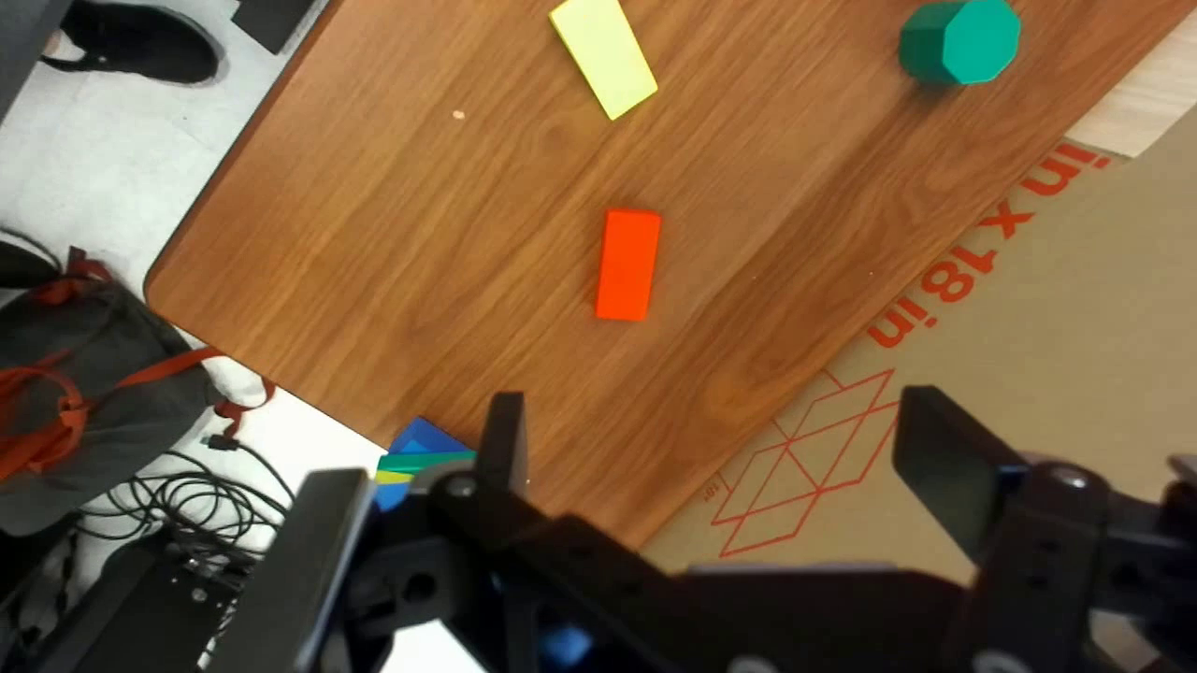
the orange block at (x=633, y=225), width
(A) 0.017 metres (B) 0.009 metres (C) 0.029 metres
C
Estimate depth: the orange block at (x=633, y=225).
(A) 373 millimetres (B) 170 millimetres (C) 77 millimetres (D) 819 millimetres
A
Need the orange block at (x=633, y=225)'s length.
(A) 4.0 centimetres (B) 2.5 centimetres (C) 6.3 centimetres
C
